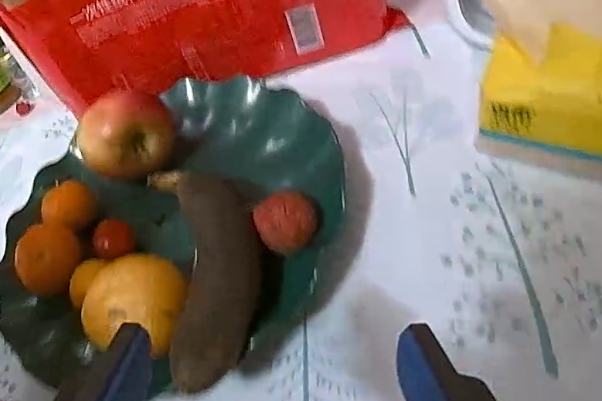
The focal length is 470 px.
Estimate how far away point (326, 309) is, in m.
0.236
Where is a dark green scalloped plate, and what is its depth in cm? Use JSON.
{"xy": [311, 140], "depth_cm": 28.8}
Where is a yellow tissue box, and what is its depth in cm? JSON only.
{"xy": [590, 101], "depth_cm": 20.2}
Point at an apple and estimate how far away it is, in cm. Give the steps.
Position in the image: (127, 134)
Edge pixels: (126, 91), (126, 179)
Size in the image = 179 - 91 = 88 px
True size ~ 5.9 cm
Distance from the camera = focal length * true size / size in the image = 470 * 5.9 / 88 = 31.5 cm
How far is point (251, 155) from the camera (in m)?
0.313
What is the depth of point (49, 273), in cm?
26.3
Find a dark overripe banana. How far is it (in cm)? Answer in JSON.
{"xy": [216, 279], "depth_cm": 21.4}
